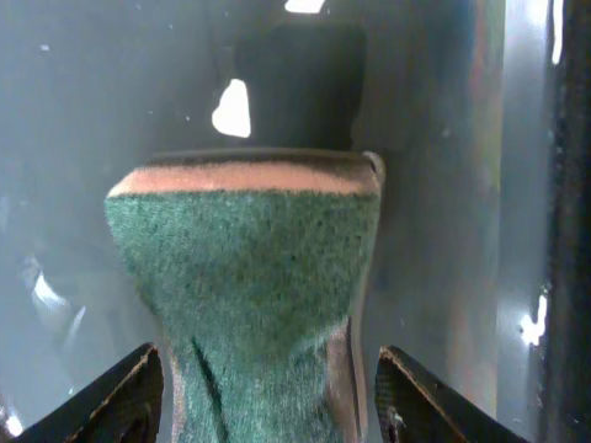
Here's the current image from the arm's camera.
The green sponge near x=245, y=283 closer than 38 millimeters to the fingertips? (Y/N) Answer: Y
